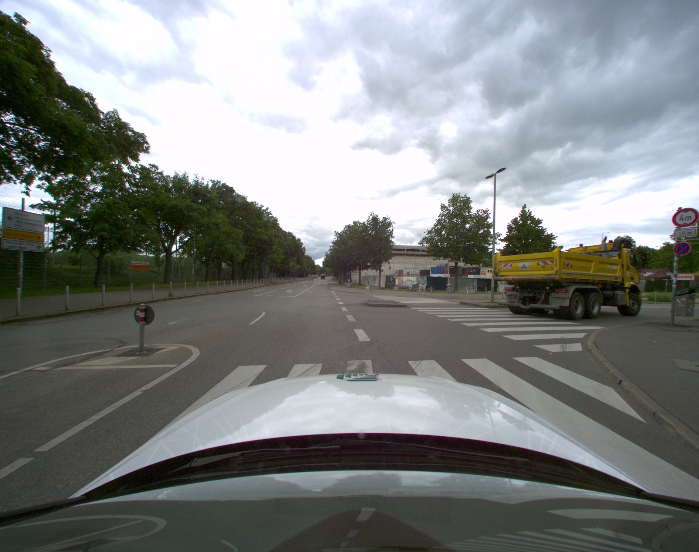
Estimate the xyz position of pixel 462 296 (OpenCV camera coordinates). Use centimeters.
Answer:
(939, 191, 2278)

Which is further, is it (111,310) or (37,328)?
(111,310)

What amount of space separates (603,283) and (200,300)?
67.7 ft

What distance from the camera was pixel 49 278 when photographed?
725 inches

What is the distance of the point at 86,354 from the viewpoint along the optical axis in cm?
509

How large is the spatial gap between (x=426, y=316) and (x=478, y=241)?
20.3 meters

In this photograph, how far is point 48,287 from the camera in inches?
662

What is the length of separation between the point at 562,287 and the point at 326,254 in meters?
46.1

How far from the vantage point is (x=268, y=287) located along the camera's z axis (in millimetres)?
33802

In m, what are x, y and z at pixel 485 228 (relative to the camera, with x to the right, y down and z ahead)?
(15.46, -5.41, 30.91)

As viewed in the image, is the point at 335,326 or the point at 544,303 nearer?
the point at 335,326

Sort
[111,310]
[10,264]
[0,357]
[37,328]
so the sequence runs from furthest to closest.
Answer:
[10,264] > [111,310] > [37,328] > [0,357]

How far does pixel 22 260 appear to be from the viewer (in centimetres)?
1761

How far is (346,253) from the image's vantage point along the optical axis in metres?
46.7

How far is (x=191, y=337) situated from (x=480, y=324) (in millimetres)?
8464

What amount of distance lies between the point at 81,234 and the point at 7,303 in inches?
330

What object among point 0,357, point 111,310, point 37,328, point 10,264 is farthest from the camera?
point 10,264

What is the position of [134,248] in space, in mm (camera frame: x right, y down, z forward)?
(-17210, -1962, 20438)

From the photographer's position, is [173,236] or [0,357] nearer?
[0,357]

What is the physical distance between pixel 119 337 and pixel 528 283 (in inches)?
539

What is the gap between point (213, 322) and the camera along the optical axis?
8830 mm

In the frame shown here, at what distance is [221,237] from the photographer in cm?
3381

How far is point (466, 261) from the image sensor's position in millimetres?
28121
